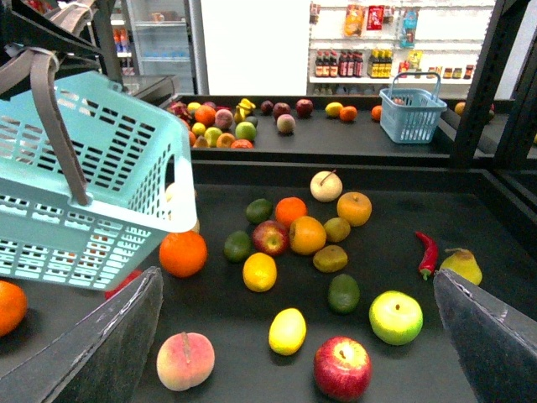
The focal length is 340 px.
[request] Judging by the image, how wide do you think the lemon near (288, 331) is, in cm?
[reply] 6.1 centimeters
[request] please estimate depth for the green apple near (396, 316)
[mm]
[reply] 540 millimeters
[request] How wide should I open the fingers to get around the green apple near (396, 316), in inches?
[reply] 3.4 inches
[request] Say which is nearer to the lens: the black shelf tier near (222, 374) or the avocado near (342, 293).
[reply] the black shelf tier
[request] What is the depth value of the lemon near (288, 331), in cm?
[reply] 53.5 centimeters
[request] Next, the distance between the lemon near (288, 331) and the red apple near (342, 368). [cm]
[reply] 10.8 centimeters
